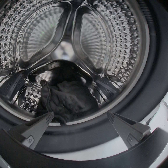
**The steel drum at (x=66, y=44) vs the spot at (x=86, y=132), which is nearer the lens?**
the spot at (x=86, y=132)

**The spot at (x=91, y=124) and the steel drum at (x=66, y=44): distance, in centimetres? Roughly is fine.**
about 28 cm

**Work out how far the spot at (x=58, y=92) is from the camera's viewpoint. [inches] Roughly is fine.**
about 6 in

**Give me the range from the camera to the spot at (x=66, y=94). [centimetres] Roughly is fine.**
about 16 cm

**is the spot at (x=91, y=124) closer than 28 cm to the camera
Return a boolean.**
true

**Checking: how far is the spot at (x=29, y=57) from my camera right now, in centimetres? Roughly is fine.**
about 17 cm

